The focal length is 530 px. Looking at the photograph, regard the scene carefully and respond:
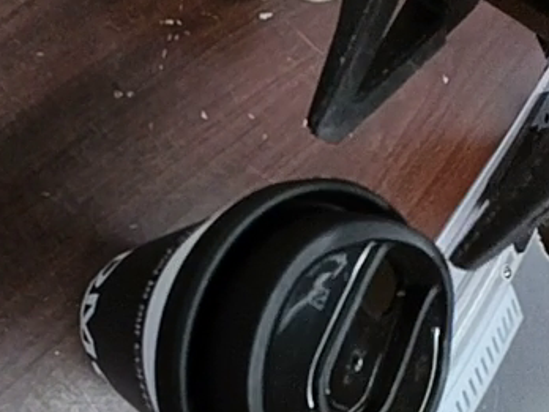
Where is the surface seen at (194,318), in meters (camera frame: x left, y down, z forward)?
(0.017, 0.023, 0.108)

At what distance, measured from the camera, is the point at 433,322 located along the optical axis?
135mm

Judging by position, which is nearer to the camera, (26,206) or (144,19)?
(26,206)

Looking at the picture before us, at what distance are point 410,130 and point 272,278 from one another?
0.270m

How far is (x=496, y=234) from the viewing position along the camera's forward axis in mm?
119

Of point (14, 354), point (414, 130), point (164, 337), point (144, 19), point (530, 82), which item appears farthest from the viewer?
point (530, 82)

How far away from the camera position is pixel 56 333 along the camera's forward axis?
0.641 feet

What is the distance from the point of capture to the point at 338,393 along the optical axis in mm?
117

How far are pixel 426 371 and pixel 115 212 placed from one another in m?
0.144

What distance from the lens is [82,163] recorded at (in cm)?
21.2

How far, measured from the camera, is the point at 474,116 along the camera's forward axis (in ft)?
1.345

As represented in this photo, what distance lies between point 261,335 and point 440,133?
1.013ft

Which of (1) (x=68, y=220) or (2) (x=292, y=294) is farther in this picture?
(1) (x=68, y=220)

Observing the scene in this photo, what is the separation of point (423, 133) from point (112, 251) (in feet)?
0.771

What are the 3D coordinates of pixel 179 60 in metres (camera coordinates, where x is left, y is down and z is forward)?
(0.045, -0.070, 0.248)

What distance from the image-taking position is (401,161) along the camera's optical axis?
0.341 m

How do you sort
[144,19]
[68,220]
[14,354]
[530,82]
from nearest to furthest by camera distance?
[14,354] < [68,220] < [144,19] < [530,82]

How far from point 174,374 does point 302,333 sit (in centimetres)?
2.9

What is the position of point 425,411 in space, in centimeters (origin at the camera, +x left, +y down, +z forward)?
(-4.1, 5.4, 13.2)

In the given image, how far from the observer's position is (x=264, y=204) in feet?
0.382

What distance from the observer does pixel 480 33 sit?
1.446ft

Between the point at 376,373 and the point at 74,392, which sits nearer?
the point at 376,373

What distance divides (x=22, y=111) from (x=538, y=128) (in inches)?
17.32
